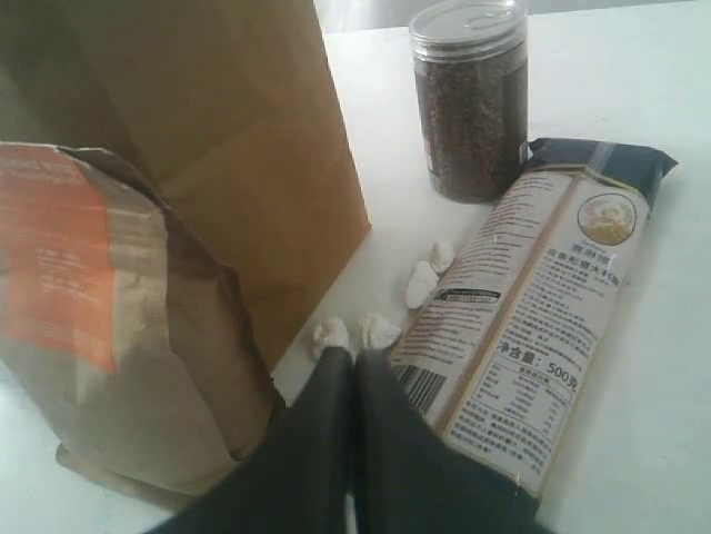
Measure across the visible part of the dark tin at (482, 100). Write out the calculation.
Physical size ≈ 7.3 cm
Endpoints: (418, 103), (528, 99)
Size in the image = √((528 - 418)² + (103 - 99)²) = 110 px
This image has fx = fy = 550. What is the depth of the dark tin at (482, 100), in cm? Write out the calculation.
Depth = focal length · physical size / size in the image = 550 · 7.3 / 110 = 36.5 cm
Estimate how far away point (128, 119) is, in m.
0.204
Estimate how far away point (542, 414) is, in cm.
24.3
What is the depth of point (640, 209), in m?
0.319
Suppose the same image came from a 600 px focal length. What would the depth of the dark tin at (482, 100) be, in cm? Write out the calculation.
Depth = focal length · physical size / size in the image = 600 · 7.3 / 110 = 39.8 cm
